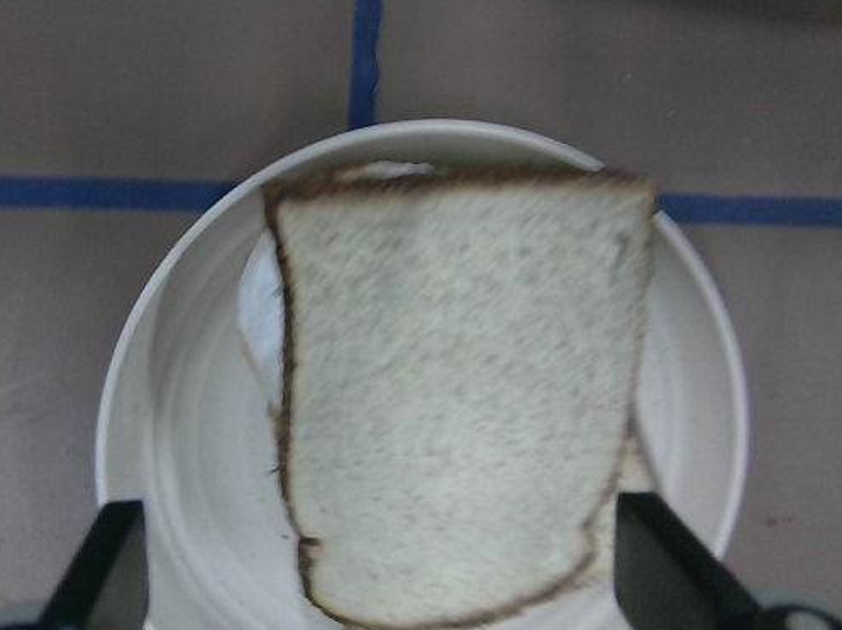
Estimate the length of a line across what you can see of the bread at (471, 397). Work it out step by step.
Actual size ~ 9.9 cm
Endpoints: (281, 408), (633, 389)
Size in pixels = sqrt((633 - 281)**2 + (408 - 389)**2) = 353 px
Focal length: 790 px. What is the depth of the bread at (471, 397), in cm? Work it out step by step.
Distance from the camera = focal length * actual size / size in pixels = 790 * 9.9 / 353 = 22.2 cm
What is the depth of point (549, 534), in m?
0.232
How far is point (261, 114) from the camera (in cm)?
25.0
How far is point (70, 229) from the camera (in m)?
0.248
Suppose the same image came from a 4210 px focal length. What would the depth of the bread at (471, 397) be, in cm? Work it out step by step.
Distance from the camera = focal length * actual size / size in pixels = 4210 * 9.9 / 353 = 118.1 cm
